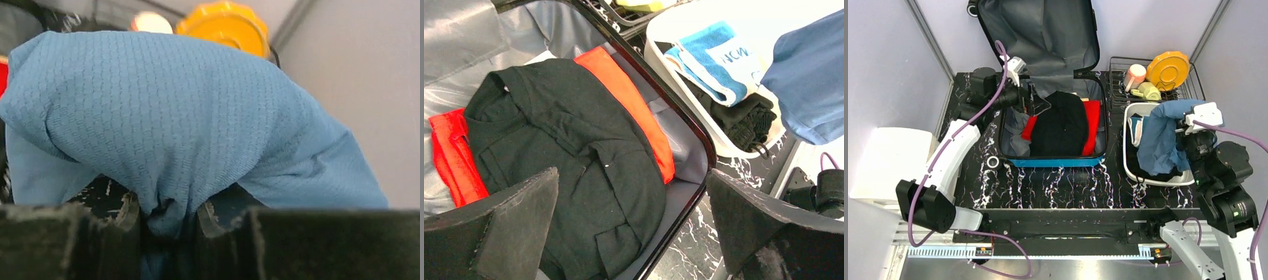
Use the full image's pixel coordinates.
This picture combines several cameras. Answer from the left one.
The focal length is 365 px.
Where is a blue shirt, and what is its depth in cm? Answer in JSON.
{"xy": [172, 121], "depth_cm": 8.4}
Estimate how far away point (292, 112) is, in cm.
10.3
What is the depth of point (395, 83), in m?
0.463
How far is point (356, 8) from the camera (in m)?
0.572
